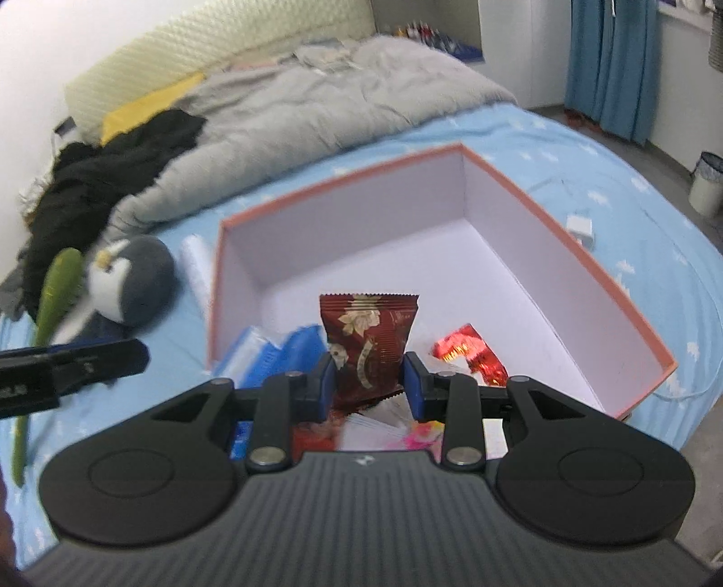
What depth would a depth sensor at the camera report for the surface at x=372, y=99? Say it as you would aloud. Sixty-eight centimetres.
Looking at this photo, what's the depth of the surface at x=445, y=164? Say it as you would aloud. Thirty-eight centimetres.
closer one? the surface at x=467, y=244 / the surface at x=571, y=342 The surface at x=571, y=342.
